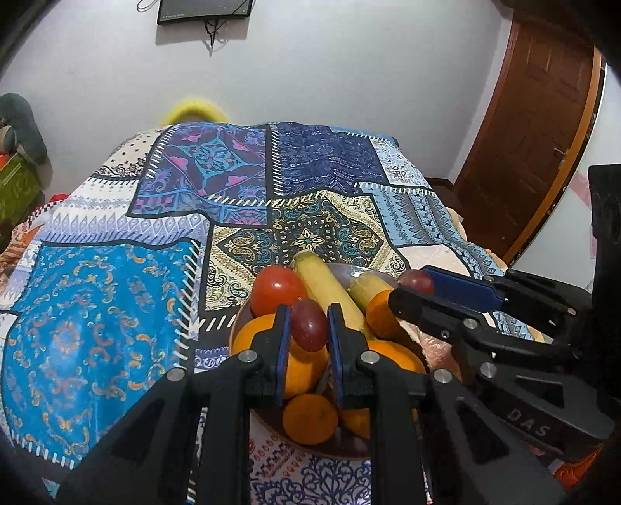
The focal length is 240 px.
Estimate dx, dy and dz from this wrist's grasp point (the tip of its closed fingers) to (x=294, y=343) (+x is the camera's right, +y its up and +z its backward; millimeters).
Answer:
(-10, -21, -4)

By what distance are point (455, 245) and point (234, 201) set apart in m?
0.337

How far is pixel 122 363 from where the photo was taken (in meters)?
0.131

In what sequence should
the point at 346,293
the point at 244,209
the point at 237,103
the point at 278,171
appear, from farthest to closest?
the point at 237,103, the point at 278,171, the point at 244,209, the point at 346,293

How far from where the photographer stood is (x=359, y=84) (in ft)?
3.444

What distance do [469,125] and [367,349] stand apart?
2.237m

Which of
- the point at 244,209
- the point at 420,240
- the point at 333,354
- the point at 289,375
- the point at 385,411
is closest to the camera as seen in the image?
the point at 385,411

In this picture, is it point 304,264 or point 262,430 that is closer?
point 262,430

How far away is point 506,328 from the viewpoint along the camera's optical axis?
0.226 m

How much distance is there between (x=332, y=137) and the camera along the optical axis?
0.436 m

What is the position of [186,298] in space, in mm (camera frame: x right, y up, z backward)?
(-112, -43, -191)

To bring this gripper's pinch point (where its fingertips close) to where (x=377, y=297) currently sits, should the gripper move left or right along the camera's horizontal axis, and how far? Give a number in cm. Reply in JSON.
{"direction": "right", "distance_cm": 4.9}

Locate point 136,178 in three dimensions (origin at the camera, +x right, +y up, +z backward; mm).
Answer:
(-247, 102, -260)

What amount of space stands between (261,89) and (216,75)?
23.2 cm

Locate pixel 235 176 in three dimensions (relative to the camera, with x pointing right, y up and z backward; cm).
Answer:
(-11.6, 11.4, -34.0)

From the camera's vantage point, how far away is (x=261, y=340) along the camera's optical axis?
0.297ft

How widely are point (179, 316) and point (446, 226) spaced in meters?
0.418

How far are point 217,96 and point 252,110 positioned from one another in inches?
7.53

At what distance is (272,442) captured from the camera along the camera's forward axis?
124 millimetres

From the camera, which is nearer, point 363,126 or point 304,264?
point 304,264

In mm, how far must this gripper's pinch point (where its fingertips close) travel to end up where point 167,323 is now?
127

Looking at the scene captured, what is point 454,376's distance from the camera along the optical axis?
61 mm

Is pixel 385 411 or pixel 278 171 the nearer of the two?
pixel 385 411

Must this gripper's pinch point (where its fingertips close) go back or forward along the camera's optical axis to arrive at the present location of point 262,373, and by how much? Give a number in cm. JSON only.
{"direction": "back", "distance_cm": 5.7}

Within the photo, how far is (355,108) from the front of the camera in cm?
116.0

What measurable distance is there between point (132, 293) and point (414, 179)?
1.560 ft

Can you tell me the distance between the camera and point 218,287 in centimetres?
21.8
